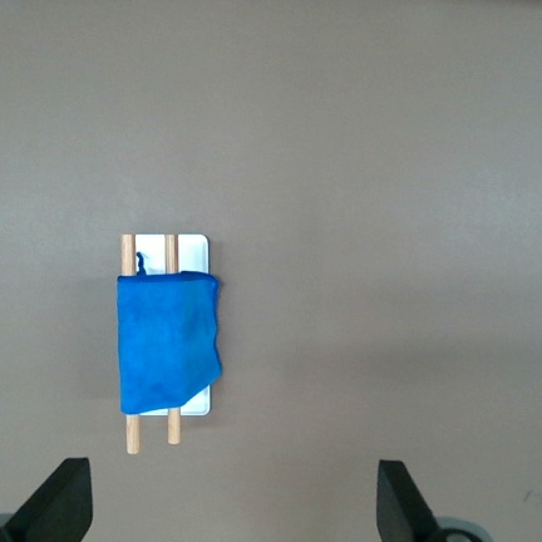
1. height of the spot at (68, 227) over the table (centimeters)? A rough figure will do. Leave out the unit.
0
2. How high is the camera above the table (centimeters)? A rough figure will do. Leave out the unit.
65
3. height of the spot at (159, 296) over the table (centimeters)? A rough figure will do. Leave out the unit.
12
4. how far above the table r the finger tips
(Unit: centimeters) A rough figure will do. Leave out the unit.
49
